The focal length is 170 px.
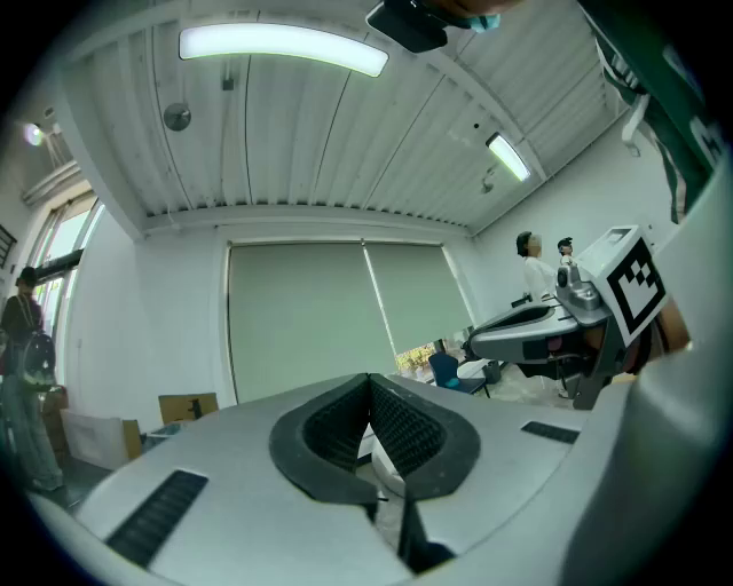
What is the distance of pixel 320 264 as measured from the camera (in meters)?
2.288

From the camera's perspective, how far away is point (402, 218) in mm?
2897

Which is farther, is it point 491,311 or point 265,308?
point 491,311

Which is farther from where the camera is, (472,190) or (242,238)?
(472,190)

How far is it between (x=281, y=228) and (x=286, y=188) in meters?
0.517

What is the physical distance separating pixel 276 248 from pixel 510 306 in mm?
4784

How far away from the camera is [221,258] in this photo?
1.619 m

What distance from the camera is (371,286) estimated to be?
97.52 inches

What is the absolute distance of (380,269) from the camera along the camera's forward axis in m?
2.671

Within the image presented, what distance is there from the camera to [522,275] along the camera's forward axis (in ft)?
10.012

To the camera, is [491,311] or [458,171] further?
[491,311]

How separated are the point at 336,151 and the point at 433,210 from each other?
7.027 feet

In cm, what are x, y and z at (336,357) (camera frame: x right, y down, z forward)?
(-35.4, 79.2, 191.3)

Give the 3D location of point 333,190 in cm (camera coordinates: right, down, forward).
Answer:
(-43.4, -130.8, 208.6)

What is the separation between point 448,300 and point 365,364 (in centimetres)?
198.1

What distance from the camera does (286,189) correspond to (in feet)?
6.089

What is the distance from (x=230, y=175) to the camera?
138.1 cm

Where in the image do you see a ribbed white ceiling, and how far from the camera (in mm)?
[299,139], 1319 mm
